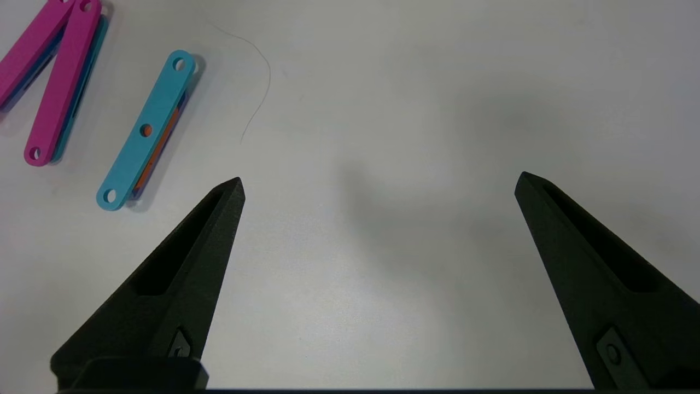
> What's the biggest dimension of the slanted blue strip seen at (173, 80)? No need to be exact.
12 centimeters.
